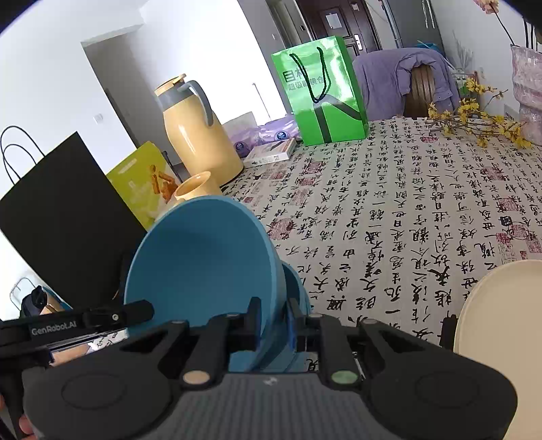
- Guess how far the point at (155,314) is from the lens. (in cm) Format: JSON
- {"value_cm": 18.3}
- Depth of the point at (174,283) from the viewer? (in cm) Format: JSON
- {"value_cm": 19.8}
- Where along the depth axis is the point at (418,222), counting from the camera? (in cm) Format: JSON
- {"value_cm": 30.6}
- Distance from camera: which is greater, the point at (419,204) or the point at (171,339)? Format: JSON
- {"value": "point at (419,204)"}
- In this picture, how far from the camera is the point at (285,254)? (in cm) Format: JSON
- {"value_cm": 36.1}
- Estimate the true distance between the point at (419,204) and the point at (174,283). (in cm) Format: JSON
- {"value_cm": 34.1}
